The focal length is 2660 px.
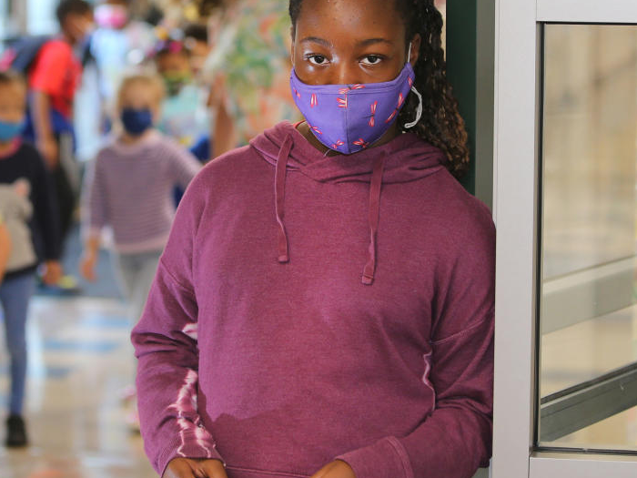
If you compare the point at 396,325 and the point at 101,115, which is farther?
the point at 101,115

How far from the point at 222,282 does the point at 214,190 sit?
0.49 ft

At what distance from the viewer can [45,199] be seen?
908cm

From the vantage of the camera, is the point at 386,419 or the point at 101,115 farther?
the point at 101,115

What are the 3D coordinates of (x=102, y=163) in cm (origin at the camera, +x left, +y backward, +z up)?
(78, -958, 27)

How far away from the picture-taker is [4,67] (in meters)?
13.7

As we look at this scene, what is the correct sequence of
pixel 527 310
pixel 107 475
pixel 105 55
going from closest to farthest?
1. pixel 527 310
2. pixel 107 475
3. pixel 105 55

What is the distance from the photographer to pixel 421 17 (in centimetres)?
345

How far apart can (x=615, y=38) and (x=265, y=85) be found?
4.93m

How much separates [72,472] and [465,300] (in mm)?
5157

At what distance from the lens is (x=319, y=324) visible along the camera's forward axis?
3.25 meters

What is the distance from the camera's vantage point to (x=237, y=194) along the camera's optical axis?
3.41 m

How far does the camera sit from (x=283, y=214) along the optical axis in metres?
3.35

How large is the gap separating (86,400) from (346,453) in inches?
267

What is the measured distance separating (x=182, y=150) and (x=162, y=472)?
21.1 ft

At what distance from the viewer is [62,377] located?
1050 centimetres

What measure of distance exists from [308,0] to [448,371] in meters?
0.50

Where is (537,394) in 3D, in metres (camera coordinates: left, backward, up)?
(-0.27, -3.23, -0.19)

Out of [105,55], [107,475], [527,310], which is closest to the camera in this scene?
[527,310]

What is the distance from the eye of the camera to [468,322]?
129 inches

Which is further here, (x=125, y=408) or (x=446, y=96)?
(x=125, y=408)

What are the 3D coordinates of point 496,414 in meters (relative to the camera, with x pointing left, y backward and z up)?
(-0.21, -3.20, -0.21)

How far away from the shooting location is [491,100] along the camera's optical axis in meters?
3.68
